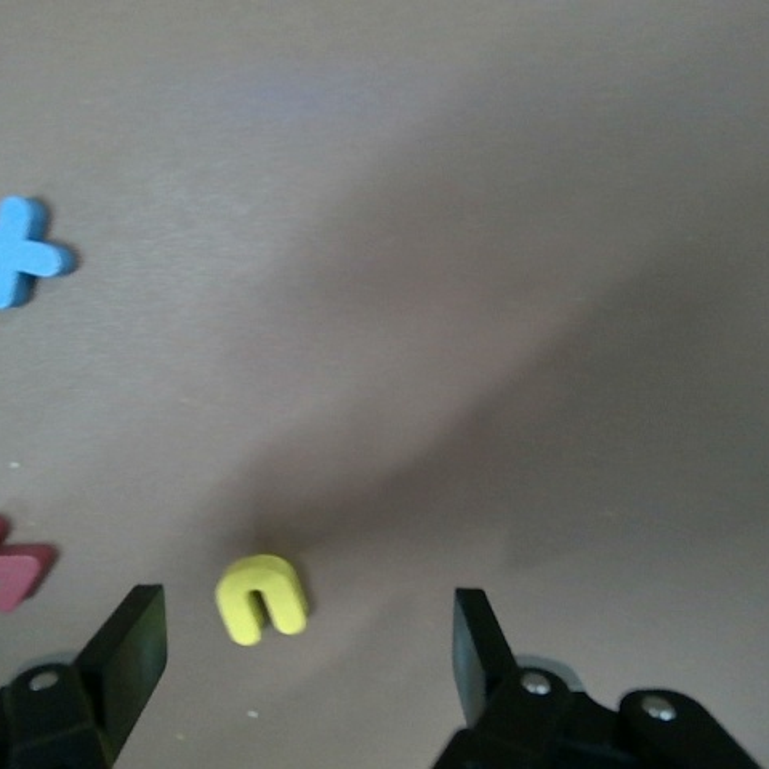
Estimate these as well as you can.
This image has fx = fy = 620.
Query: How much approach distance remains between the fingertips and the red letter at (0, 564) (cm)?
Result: about 2.4 cm
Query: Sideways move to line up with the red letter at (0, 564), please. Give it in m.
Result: left by 0.096 m
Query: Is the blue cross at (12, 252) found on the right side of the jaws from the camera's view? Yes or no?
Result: no
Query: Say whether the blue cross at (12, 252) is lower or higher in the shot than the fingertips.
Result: higher
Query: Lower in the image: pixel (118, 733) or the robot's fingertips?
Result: pixel (118, 733)
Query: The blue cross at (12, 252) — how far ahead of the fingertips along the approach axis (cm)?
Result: about 1.3 cm
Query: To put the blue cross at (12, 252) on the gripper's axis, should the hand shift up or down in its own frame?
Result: up
